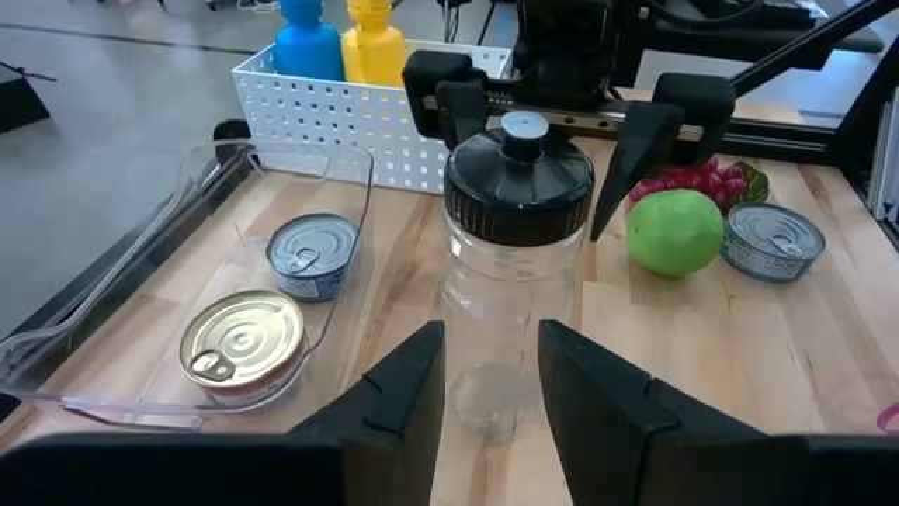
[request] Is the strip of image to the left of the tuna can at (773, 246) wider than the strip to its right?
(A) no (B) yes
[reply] (B)
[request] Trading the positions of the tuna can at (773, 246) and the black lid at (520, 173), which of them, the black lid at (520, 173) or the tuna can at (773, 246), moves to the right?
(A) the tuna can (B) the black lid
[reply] (B)
